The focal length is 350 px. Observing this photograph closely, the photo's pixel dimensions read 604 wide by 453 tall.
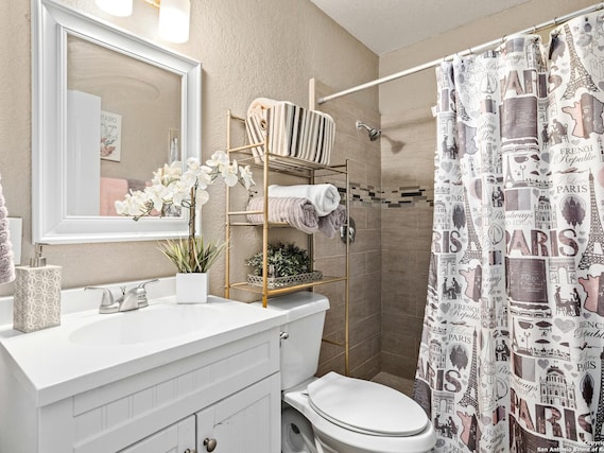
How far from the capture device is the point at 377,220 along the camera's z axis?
261 centimetres

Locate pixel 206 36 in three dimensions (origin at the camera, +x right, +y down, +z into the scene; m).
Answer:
(-0.40, -0.79, 1.45)

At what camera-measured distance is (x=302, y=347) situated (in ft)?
4.91

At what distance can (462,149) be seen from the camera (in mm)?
1595

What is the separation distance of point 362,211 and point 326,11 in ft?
4.11

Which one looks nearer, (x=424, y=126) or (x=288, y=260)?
(x=288, y=260)

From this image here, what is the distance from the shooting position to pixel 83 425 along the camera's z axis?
68cm

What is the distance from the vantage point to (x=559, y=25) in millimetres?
1436

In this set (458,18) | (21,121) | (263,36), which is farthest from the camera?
(458,18)

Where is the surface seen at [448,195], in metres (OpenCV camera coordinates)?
(0.66, -0.14, 1.62)

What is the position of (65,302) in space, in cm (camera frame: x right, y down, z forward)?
(-72, 23, 103)

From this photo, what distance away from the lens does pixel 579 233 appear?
132 centimetres

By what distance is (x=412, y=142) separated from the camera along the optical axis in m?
2.49

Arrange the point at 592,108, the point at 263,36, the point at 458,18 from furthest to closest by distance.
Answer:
the point at 458,18
the point at 263,36
the point at 592,108

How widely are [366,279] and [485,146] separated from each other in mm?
1208

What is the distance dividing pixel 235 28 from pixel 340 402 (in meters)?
1.65

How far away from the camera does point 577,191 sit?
4.33 ft

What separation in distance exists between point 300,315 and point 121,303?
69cm

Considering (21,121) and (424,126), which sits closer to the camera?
(21,121)

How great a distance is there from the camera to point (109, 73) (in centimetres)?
117

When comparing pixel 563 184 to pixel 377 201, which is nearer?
pixel 563 184

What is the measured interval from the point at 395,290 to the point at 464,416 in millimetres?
1072

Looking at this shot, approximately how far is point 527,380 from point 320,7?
2140 millimetres
